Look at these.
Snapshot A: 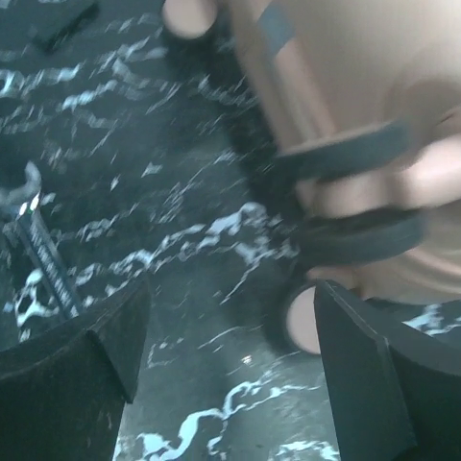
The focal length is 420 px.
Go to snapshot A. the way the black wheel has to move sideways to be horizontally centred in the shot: left.
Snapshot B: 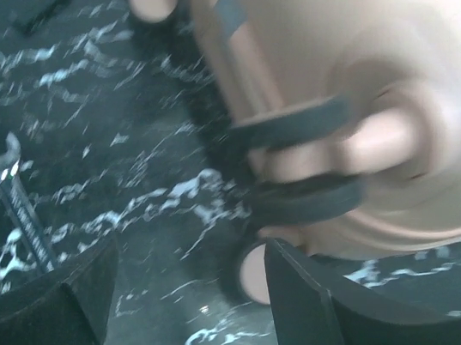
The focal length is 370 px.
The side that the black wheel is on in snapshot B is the right.
